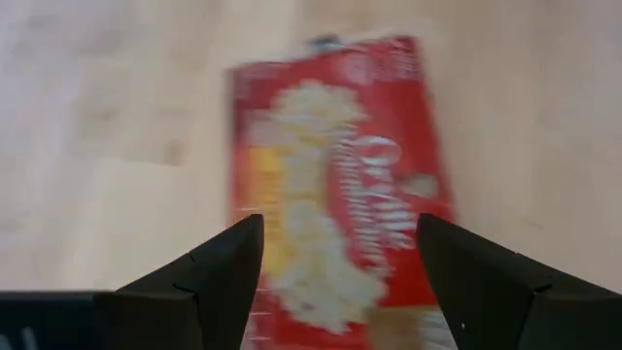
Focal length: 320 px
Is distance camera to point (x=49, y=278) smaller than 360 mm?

Yes

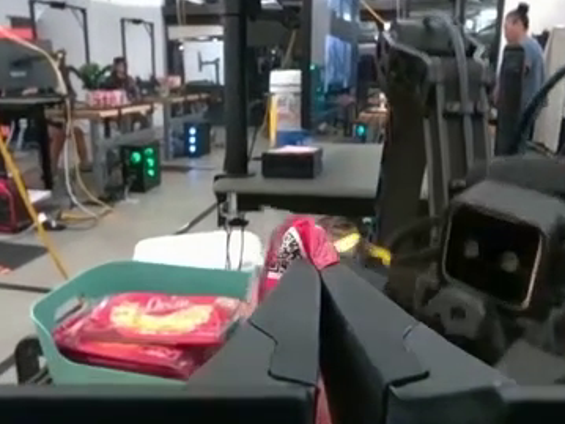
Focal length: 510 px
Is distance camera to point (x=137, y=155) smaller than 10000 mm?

Yes

